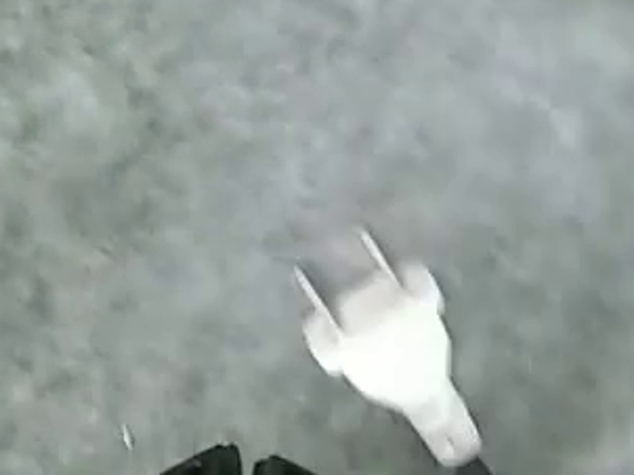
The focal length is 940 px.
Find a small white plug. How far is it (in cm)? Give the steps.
Location: (374, 333)
Endpoints: (328, 371), (447, 338)
Span in pixels = sqrt((447 - 328)**2 + (371 - 338)**2) = 123 px
True span ~ 2.3 cm
Distance from the camera = focal length * true span / span in pixels = 940 * 2.3 / 123 = 17.6 cm
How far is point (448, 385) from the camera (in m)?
0.181
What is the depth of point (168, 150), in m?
0.155
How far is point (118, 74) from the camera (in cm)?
14.8
